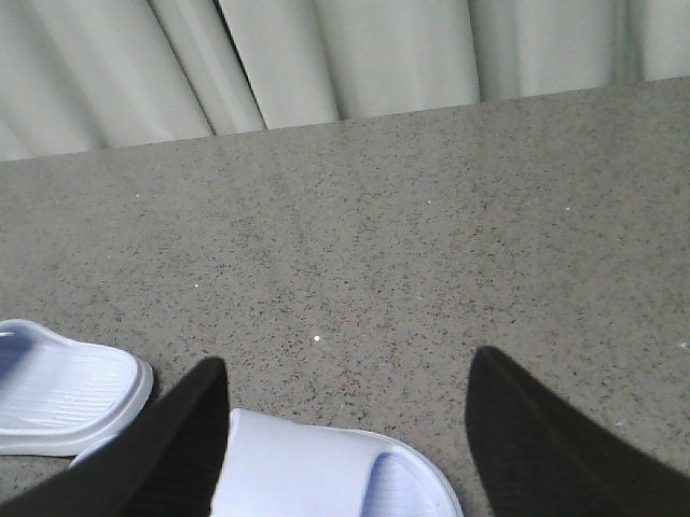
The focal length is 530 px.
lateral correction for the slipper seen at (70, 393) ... 0.198m to the left
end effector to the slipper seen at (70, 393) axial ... 0.226m
